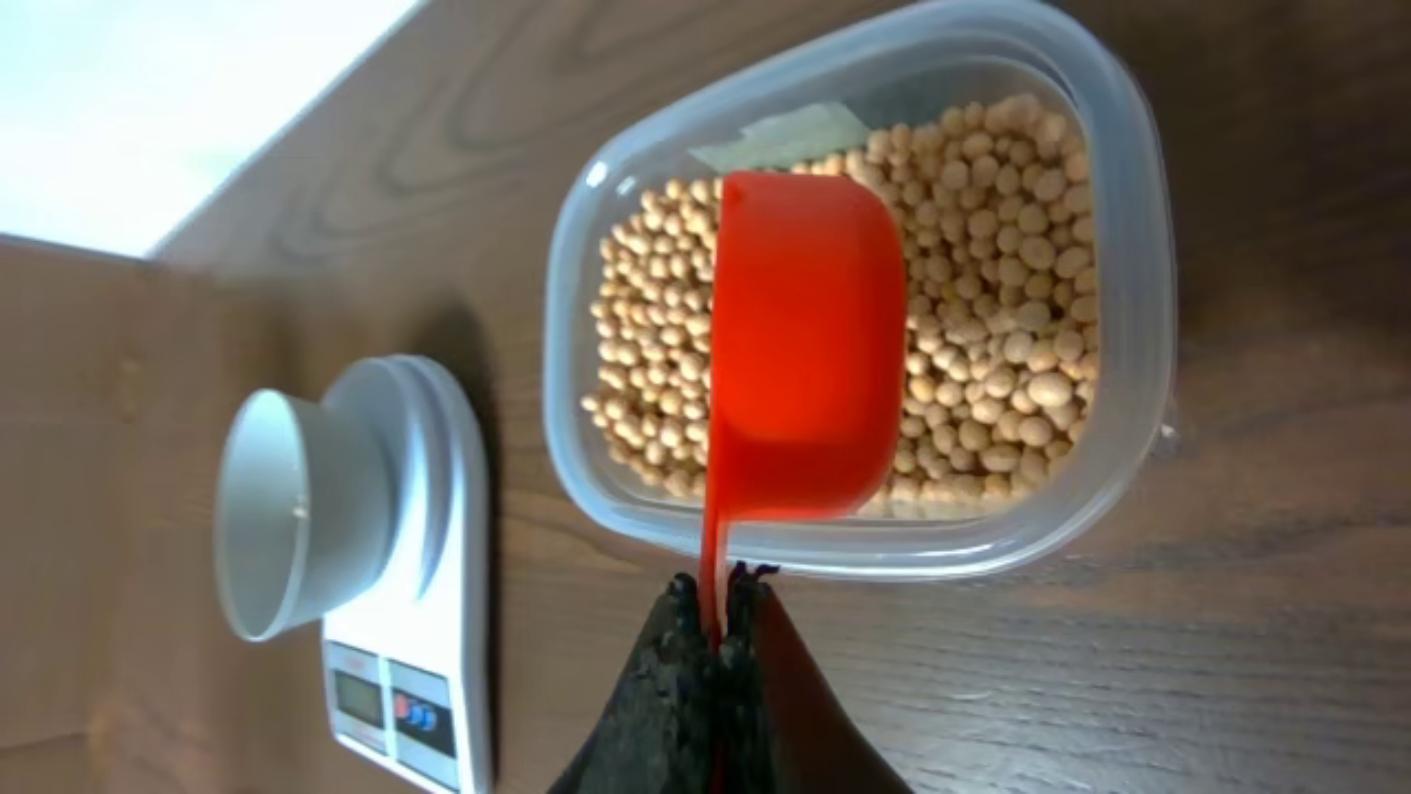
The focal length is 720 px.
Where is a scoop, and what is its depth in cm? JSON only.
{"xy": [810, 279], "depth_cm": 10.2}
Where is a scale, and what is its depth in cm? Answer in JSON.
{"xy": [404, 636], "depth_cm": 36.6}
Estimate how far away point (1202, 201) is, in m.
0.175
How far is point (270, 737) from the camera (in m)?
0.532
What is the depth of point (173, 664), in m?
0.707
